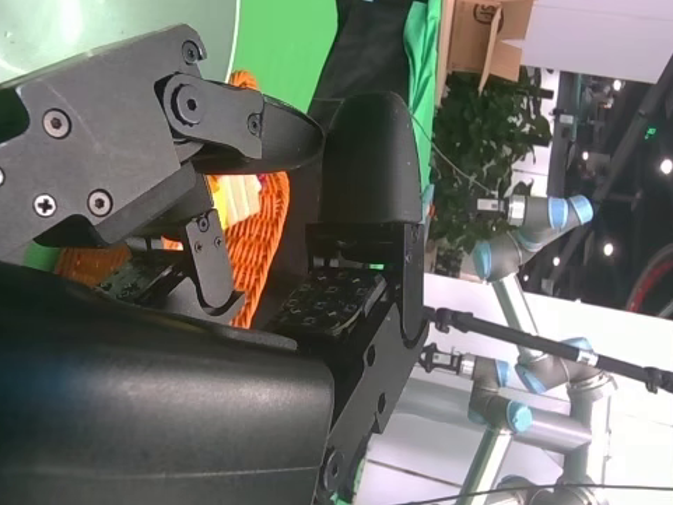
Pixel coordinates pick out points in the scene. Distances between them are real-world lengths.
range the spot at pixel (398, 430) to the spot at pixel (533, 437):
1.6 feet
nearer item, the spot at pixel (417, 116) vs the spot at pixel (540, 442):
the spot at pixel (417, 116)
the spot at pixel (661, 220) z-depth:
17.6 feet
